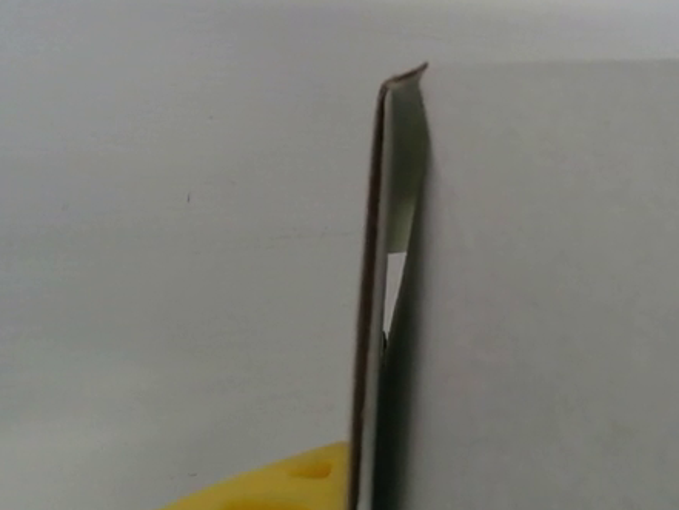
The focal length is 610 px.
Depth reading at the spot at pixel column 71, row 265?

About 21.0 centimeters from the camera.

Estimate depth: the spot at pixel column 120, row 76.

It's roughly 24.1 centimeters from the lens.

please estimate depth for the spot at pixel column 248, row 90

That's 25.3 centimeters.

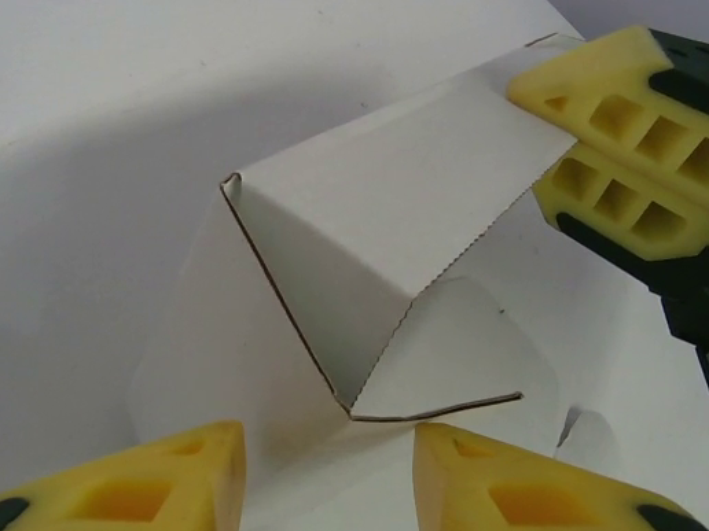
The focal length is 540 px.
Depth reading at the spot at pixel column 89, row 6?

About 23.4 centimeters from the camera.

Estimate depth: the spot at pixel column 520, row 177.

It's roughly 11.8 centimeters from the lens.

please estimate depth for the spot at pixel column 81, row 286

That's 17.6 centimeters.

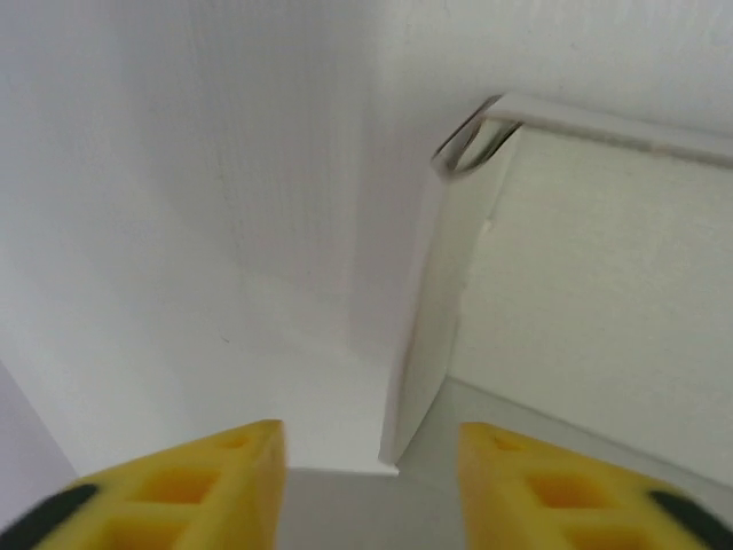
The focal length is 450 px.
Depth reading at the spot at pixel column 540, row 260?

About 12.5 centimeters from the camera.

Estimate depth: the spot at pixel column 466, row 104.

It's roughly 11.1 centimeters from the lens.

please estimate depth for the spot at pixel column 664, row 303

That's 11.7 centimeters.

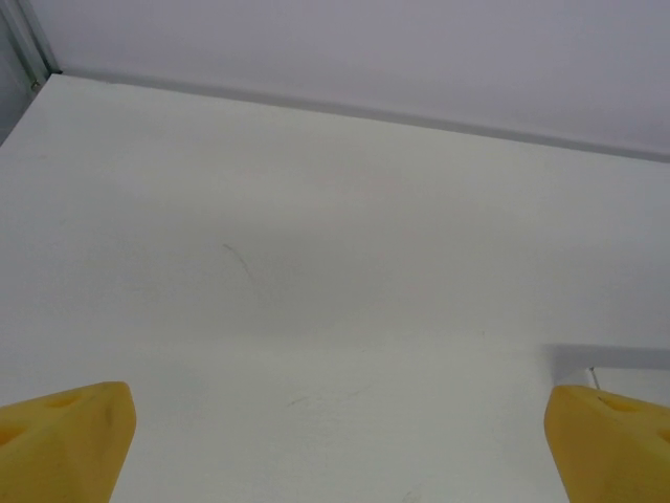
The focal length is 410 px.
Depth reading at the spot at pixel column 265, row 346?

About 31.8 centimeters from the camera.

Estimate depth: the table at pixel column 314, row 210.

It's roughly 40.0 centimeters from the lens.

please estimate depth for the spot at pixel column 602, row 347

That's 35.9 centimeters.

